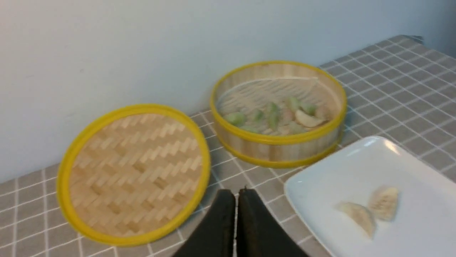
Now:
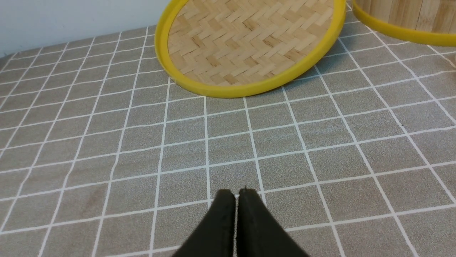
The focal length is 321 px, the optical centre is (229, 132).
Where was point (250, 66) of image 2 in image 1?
[148, 211]
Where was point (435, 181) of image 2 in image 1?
out of view
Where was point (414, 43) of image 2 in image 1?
[261, 167]
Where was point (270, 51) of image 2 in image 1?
[161, 194]
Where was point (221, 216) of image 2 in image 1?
on the gripper
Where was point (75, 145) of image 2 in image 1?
out of view
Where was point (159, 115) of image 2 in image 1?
out of view
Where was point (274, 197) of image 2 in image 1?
out of view
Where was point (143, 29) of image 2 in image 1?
[39, 173]
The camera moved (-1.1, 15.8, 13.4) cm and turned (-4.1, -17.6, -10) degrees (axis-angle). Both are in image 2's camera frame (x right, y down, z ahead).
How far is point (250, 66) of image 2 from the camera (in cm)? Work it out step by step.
Match in image 1: (148, 211)
Lens distortion: small
Corrected for the turn = (148, 211) rotated by (4.1, 17.6, 10) degrees = (238, 179)
Parallax in y = 179 - 66 = 113 px
Pixels from centre = 179 - 132 = 47 px
Depth = (focal length × move down - pixels from centre × move ahead) / parallax = (321 × 15.8 - 47 × 13.4) / 113 = (5071.8 - 629.8) / 113 = 4442 / 113 = 39.3 cm
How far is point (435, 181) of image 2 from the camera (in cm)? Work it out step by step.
Match in image 1: out of view, so can't triangulate
Estimated depth ≈ 26.1 cm
